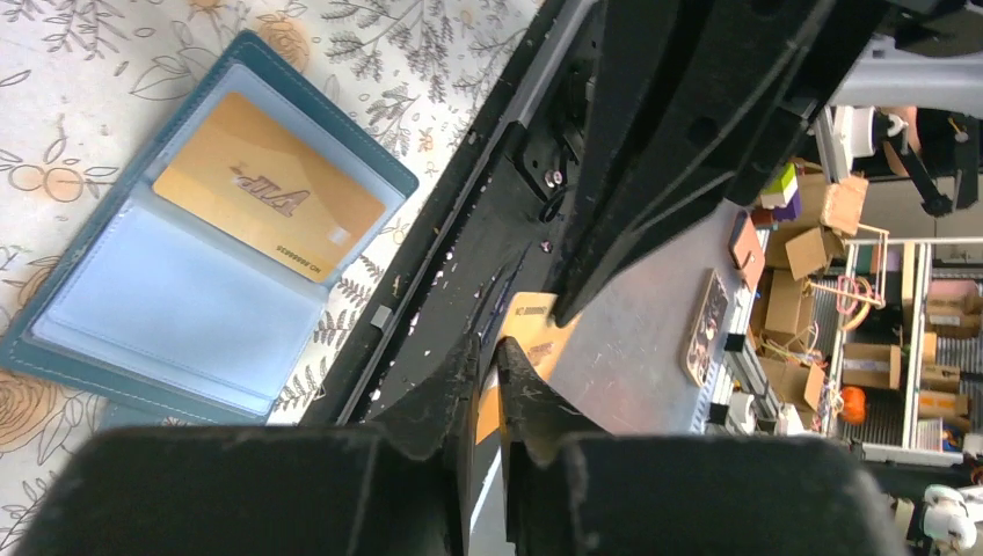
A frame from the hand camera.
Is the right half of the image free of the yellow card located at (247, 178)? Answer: yes
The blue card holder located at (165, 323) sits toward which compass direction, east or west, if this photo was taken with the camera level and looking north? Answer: west
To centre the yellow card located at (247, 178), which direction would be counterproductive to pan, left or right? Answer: right
